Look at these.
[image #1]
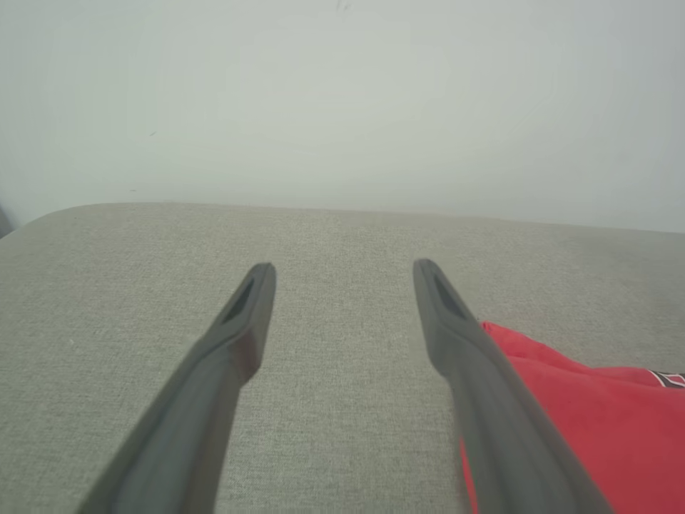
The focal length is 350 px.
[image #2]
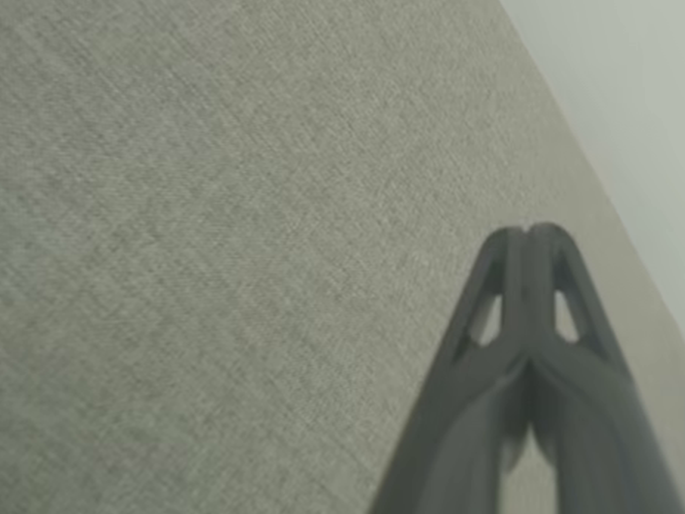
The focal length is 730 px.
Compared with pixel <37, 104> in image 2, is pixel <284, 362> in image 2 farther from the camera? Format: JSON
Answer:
{"estimate": true}
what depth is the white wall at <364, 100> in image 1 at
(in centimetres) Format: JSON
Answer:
{"estimate_cm": 58.7}
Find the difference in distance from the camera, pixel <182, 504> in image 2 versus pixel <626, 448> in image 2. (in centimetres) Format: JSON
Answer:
{"estimate_cm": 12.1}
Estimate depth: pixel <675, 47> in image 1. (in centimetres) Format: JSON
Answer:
{"estimate_cm": 52.2}
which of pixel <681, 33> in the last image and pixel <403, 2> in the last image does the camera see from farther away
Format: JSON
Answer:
{"estimate": "pixel <681, 33> in the last image"}
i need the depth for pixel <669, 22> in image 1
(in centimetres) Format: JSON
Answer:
{"estimate_cm": 50.4}
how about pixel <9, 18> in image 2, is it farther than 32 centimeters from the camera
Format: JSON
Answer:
{"estimate": false}
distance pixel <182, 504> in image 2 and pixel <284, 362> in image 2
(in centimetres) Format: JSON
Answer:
{"estimate_cm": 4.5}
